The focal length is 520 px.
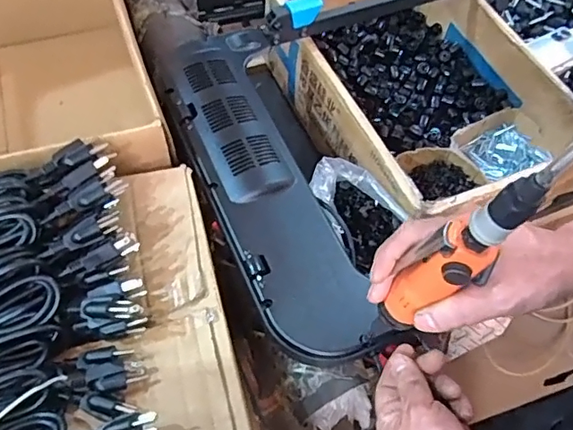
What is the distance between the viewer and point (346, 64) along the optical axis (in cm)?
95.1

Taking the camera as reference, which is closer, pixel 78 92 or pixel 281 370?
pixel 281 370

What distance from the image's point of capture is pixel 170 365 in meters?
0.512

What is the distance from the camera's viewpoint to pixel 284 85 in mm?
974

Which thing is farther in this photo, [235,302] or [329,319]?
[235,302]

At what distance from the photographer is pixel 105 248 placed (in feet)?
1.662

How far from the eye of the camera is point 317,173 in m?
0.708

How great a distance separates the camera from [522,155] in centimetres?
88.4

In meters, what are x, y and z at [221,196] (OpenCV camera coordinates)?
(-0.076, -0.021, 0.605)

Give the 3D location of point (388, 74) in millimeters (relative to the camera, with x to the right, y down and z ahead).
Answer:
(190, -262, 968)

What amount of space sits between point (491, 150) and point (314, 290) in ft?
1.688

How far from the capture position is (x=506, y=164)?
2.915ft

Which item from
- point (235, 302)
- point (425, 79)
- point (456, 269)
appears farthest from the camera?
point (425, 79)

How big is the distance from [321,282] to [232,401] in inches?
6.30

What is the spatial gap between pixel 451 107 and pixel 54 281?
72.1 cm

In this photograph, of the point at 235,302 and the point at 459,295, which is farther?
the point at 235,302

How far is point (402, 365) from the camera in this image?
0.494 metres

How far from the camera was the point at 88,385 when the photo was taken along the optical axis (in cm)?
48.0

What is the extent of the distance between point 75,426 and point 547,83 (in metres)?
0.804

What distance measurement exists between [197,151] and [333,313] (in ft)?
0.851

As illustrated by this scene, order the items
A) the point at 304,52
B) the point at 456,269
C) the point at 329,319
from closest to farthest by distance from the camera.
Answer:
1. the point at 456,269
2. the point at 329,319
3. the point at 304,52

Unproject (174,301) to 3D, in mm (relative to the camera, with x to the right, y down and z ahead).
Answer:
(-119, 91, 547)

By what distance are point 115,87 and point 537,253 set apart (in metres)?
0.802
